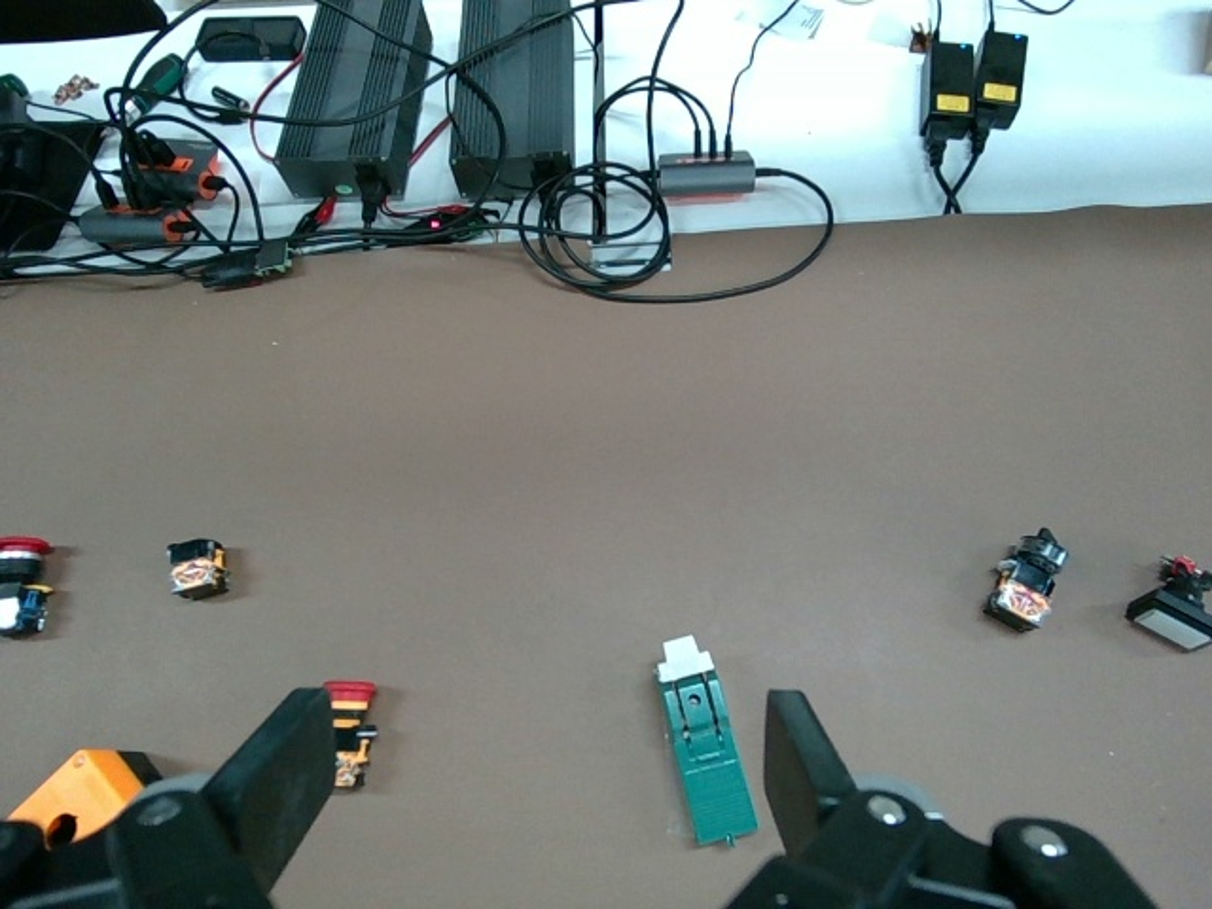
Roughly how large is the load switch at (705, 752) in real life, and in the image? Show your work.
Real size ≈ 13.8 cm
Endpoints: (676, 640), (730, 844)
Size in the image = √((730 - 676)² + (844 - 640)²) = 211 px
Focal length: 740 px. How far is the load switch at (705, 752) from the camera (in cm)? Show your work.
Depth = focal length · real size / size in the image = 740 · 13.8 / 211 = 48.4 cm
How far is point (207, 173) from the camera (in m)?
0.77
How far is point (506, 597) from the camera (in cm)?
59.4
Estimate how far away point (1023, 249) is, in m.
0.69
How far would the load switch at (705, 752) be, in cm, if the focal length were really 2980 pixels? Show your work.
Depth = focal length · real size / size in the image = 2980 · 13.8 / 211 = 194.9 cm
